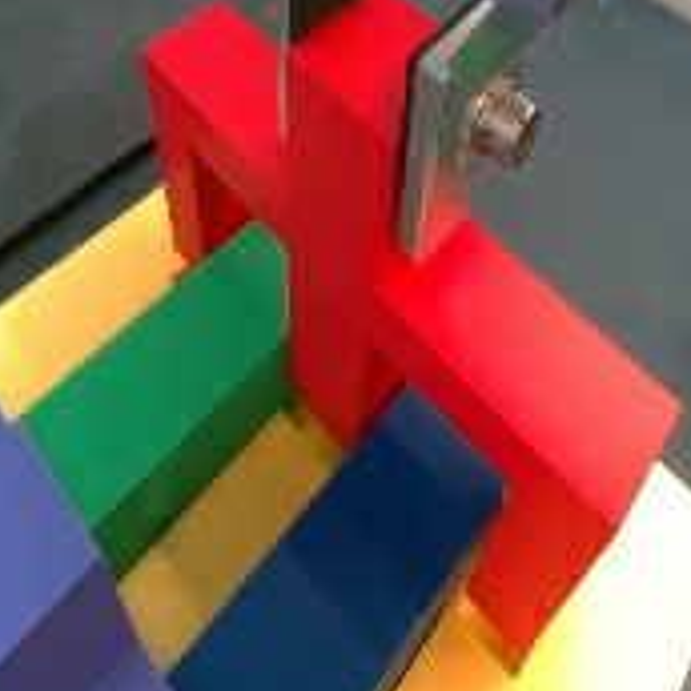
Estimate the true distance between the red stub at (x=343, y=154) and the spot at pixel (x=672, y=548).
147 millimetres.
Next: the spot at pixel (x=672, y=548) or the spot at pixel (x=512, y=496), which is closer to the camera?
The spot at pixel (x=512, y=496).
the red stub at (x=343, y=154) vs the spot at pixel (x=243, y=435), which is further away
The spot at pixel (x=243, y=435).
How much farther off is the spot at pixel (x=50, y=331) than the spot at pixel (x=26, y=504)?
110 millimetres.
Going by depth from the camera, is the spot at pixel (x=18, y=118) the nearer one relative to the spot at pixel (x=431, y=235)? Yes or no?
No.
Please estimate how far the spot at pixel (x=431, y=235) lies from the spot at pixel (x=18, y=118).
266 millimetres.
